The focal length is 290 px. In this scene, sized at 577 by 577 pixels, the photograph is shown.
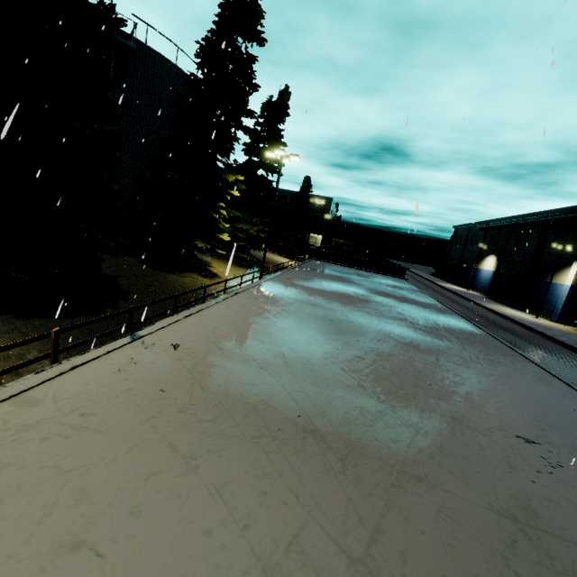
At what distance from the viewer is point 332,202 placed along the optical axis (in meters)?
74.6

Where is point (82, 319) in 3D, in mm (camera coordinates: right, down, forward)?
(-6996, 1056, 9797)

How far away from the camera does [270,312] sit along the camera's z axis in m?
2.10

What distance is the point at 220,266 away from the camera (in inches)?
968

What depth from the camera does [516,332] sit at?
27.1 metres

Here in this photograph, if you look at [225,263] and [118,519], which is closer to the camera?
[118,519]

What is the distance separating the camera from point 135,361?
3.60ft

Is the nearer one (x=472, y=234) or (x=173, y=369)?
(x=173, y=369)

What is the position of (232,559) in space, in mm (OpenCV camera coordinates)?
(-102, 491, 523)

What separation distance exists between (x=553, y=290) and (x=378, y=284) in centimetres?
5126

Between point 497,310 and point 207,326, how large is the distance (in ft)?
151

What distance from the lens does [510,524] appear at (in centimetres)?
72

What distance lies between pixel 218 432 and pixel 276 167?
29.8 m

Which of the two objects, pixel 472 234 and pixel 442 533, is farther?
pixel 472 234

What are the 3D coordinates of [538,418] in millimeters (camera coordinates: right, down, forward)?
(1125, 586, 1298)

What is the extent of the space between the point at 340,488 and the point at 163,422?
509mm

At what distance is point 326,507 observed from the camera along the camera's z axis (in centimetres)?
66

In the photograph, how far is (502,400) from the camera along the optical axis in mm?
1408

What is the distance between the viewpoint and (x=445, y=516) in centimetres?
70

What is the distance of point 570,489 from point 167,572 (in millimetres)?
1144

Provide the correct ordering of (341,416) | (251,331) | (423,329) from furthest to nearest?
(423,329), (251,331), (341,416)

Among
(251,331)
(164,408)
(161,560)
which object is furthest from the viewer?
(251,331)

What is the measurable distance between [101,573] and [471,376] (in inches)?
70.2
